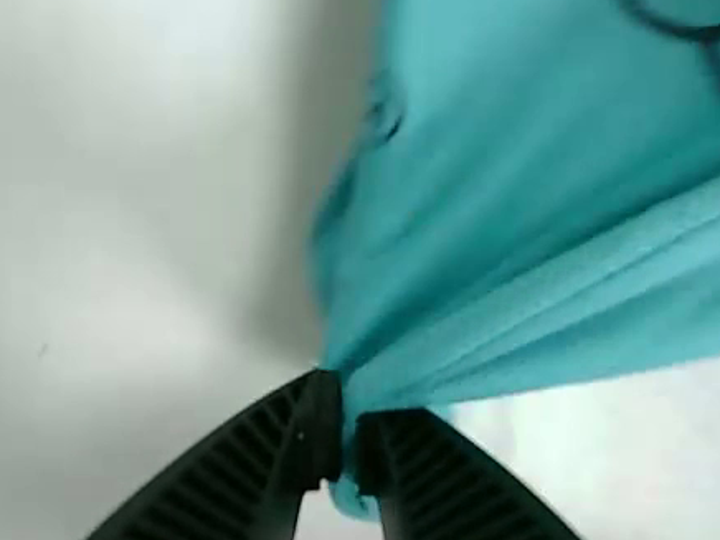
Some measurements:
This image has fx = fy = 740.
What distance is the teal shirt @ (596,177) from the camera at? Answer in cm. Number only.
15
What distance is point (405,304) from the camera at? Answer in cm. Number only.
14
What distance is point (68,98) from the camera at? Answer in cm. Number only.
17
